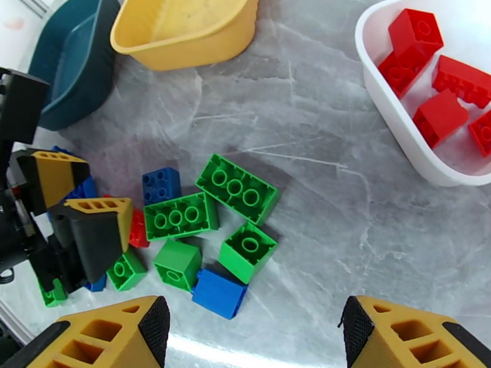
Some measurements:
the white container at (466, 18) z distance from camera: 8.7 in
alignment offset from the tool axis to the white container at (466, 18): Right by 9.4 in; up by 5.3 in
the yellow container at (187, 14) up/down offset (gripper frame): Up by 4.3 in
camera-to-yellow container at (187, 14) distance: 12.9 in
the yellow container at (187, 14) horizontal side vs hand: Left
